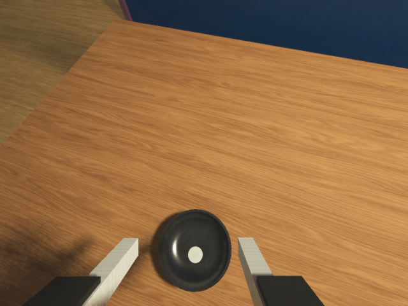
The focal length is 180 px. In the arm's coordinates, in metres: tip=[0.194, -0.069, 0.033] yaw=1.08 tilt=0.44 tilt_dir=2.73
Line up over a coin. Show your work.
Coin: at (195, 254)
Where the gripper would land: (201, 241)
Error right in the picture ≈ -0.007 m
Error up in the picture ≈ -0.015 m
Picture right, in the arm's axes = (cos(yaw), sin(yaw)) = (cos(1.08), sin(1.08)) = (0.471, 0.882)
Picture up, in the arm's axes = (-sin(yaw), cos(yaw)) = (-0.882, 0.471)
Move = error right * picture right + error up * picture up = -0.007 * (0.471, 0.882) + (-0.015) * (-0.882, 0.471) = (0.010, -0.013) m
Goal = tip + move = (0.194, -0.069) + (0.010, -0.013) = (0.204, -0.082) m
Distance to move = sqrt(0.010^2 + (-0.013)^2) = 0.016 m
Already lined up (within 0.02 m)? 0.016 < 0.02, so yes
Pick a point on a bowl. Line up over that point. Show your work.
Bowl: at (188, 237)
Where the gripper would land: (201, 241)
Error right in the picture ≈ -0.018 m
Error up in the picture ≈ 0.005 m
Picture right, in the arm's axes = (cos(yaw), sin(yaw)) = (cos(1.08), sin(1.08)) = (0.471, 0.882)
Picture up, in the arm's axes = (-sin(yaw), cos(yaw)) = (-0.882, 0.471)
Move = error right * picture right + error up * picture up = -0.018 * (0.471, 0.882) + 0.005 * (-0.882, 0.471) = (-0.013, -0.014) m
Goal = tip + move = (0.194, -0.069) + (-0.013, -0.014) = (0.181, -0.083) m
Distance to move = sqrt((-0.013)^2 + (-0.014)^2) = 0.019 m
Already lined up (within 0.02 m)? 0.019 < 0.02, so yes
